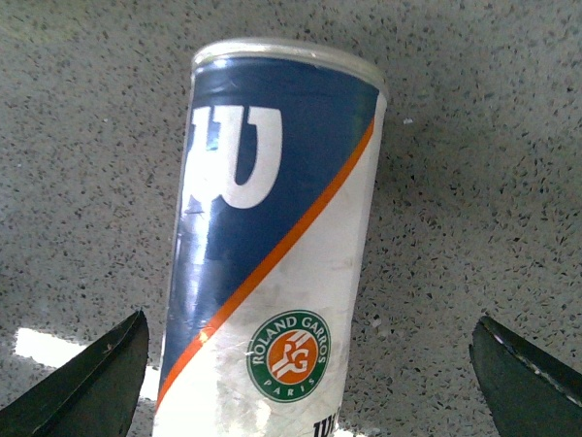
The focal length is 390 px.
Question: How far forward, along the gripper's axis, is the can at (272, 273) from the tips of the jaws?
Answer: around 1.7 centimetres

